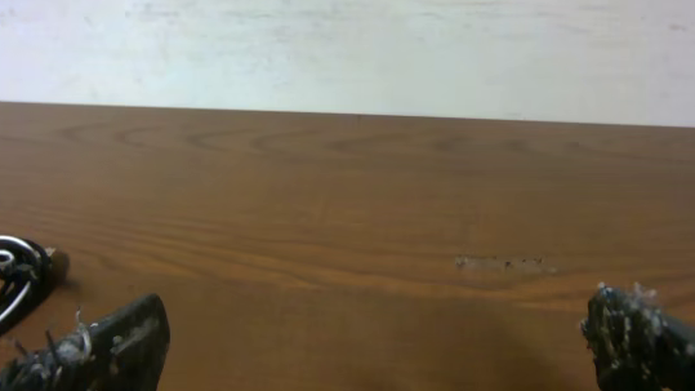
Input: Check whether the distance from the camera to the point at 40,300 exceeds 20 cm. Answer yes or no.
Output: yes
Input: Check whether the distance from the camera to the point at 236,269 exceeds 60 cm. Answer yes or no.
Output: no
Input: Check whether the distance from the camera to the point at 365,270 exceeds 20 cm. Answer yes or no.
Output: yes
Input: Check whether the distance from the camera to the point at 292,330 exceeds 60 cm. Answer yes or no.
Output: no
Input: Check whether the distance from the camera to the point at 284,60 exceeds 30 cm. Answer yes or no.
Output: yes
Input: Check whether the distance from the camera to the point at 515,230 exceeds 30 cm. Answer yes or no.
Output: yes
